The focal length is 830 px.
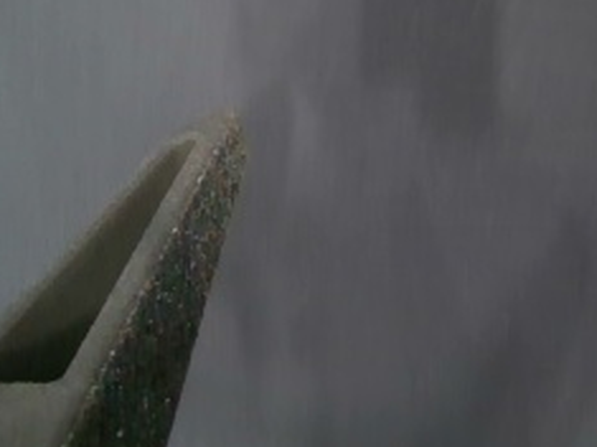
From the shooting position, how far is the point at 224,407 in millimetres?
229

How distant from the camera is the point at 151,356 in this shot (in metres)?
0.10

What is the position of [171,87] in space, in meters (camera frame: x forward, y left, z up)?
(0.209, 0.029, 0.033)

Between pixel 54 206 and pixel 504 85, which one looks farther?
pixel 54 206

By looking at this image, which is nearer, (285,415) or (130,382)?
(130,382)

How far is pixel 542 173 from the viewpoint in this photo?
0.20 meters

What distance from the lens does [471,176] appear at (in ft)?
0.67

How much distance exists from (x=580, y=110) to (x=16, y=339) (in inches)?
5.85

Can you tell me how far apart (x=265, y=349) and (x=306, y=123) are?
6.0cm

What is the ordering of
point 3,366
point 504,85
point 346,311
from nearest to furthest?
point 3,366
point 504,85
point 346,311

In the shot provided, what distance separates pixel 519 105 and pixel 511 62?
0.43 inches

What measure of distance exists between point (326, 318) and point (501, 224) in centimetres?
5.2

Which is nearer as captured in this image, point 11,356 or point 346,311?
point 11,356

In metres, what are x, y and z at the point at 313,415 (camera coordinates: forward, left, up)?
(0.227, -0.005, -0.051)

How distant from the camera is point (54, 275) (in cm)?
9.8

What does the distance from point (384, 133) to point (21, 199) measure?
0.296 feet

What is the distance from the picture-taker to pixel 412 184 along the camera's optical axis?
20.7 cm

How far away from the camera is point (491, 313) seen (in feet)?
0.70

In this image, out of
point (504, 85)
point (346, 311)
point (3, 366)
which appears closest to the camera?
point (3, 366)

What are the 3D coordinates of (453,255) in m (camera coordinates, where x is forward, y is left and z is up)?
(0.211, -0.040, -0.008)

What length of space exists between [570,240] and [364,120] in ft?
0.20

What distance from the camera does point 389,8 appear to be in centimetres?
19.7

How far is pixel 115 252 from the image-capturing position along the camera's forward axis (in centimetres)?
10.1
